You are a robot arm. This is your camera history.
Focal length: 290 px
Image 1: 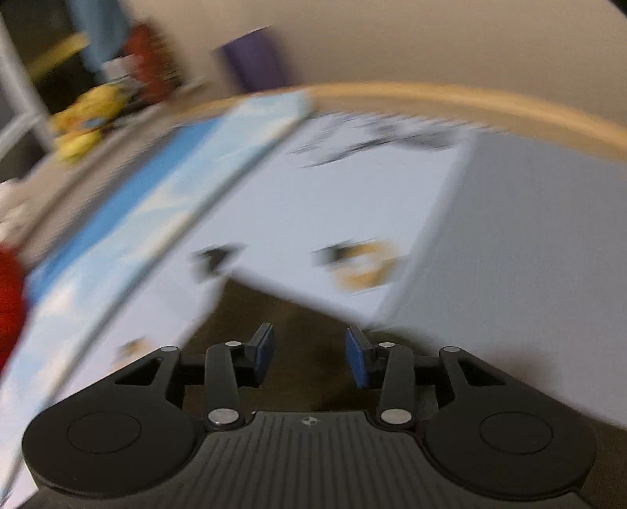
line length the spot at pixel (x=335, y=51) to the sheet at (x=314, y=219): 77.7 centimetres
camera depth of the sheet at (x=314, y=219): 33.6 centimetres
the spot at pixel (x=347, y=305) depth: 24.9 centimetres
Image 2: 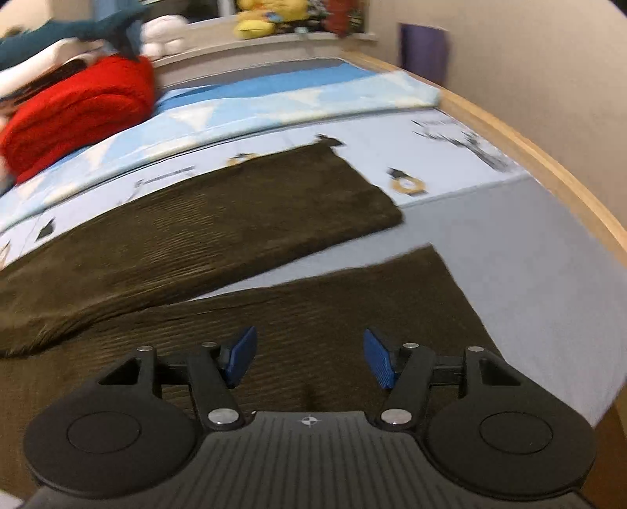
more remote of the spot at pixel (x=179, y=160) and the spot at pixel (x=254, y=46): the spot at pixel (x=254, y=46)
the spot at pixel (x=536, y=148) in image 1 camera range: 28.8 centimetres
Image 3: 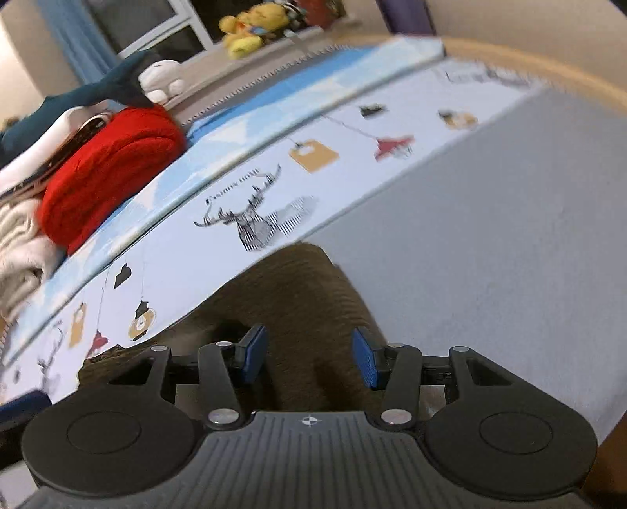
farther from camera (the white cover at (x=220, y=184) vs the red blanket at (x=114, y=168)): the red blanket
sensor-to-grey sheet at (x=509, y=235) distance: 25.1 centimetres
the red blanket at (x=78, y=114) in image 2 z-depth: 55.6 centimetres
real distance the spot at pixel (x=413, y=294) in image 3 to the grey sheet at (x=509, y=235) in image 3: 12.4 centimetres
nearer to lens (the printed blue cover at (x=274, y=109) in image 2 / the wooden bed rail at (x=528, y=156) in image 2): the wooden bed rail
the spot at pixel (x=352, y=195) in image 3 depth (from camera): 38.5 centimetres
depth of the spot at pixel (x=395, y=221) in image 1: 29.2 centimetres
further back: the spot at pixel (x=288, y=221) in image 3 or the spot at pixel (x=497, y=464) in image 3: the spot at pixel (x=288, y=221) in image 3
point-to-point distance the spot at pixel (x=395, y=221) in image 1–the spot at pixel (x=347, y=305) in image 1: 10.7 centimetres
